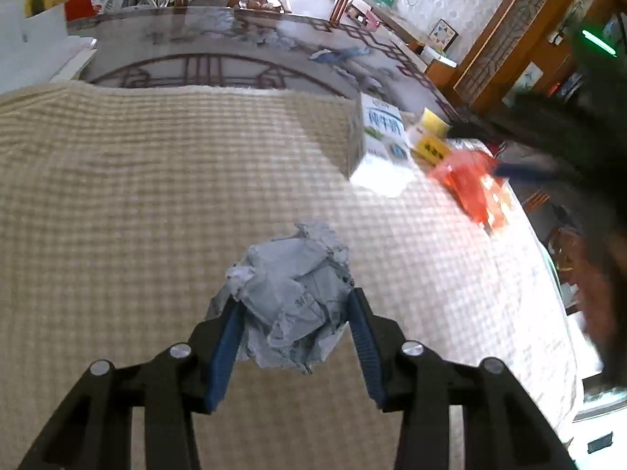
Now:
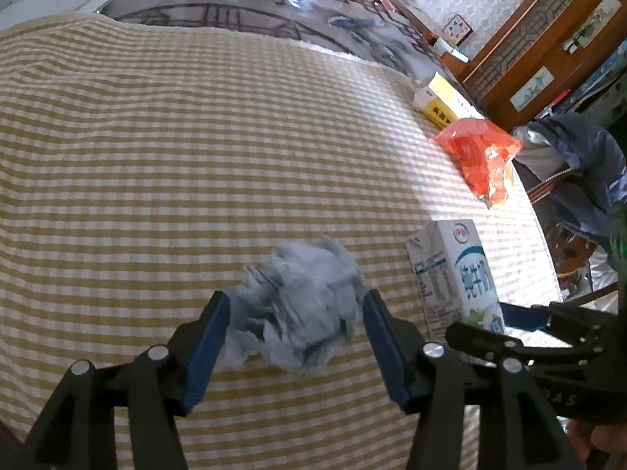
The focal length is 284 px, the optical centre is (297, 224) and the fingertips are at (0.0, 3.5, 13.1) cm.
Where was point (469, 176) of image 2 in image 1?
[467, 206]
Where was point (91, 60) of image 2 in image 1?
[75, 137]
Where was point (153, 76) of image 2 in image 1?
[138, 152]
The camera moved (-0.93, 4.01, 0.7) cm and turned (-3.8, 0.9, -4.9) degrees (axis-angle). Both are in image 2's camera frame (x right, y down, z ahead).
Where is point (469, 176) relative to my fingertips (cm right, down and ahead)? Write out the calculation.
Match in image 1: (467, 206)
Lens distortion: too large to triangulate
Estimated depth ≈ 27.1 cm
Right of the camera ≈ 19.1 cm
Down from the camera ≈ -5.3 cm
Offset = (right, down, depth) - fingertips = (19.1, -5.3, 27.1) - (0.0, 3.5, 13.1) = (19.1, -8.8, 14.0) cm
Between the fingers? no
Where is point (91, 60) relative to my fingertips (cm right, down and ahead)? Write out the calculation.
Match in image 1: (75, 137)
Lens distortion: too large to triangulate
Estimated depth ≈ 17.4 cm
Right of the camera ≈ -18.7 cm
Down from the camera ≈ -14.9 cm
Offset = (right, down, depth) - fingertips = (-18.7, -14.9, 17.4) - (0.0, 3.5, 13.1) = (-18.7, -18.4, 4.3) cm
Between the fingers? no
